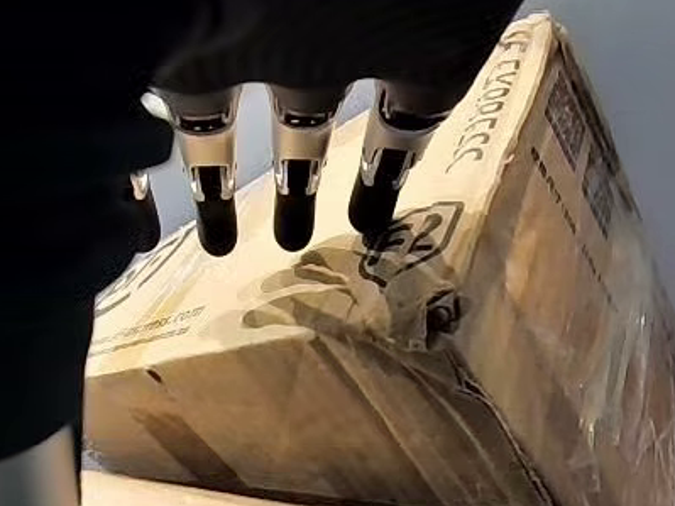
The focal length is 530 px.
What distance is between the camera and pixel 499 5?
0.079 metres

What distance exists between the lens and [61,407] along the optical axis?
5.6 cm

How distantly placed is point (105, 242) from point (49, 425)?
0.022m

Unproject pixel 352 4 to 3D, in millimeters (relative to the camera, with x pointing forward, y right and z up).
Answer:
(73, 1, 30)

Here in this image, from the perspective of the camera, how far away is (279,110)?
12.5 centimetres

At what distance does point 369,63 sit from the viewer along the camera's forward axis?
0.085 m

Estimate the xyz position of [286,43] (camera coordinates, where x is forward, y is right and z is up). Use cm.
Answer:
(7.8, -0.7, 2.8)

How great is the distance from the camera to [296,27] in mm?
75

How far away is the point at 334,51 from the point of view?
81 mm

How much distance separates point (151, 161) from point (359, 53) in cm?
3.7

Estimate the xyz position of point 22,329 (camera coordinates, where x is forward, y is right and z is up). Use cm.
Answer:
(4.8, -3.1, -0.7)

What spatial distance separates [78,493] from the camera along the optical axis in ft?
0.209

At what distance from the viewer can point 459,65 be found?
0.298 feet

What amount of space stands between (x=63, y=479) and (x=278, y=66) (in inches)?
2.55

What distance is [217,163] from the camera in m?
0.137
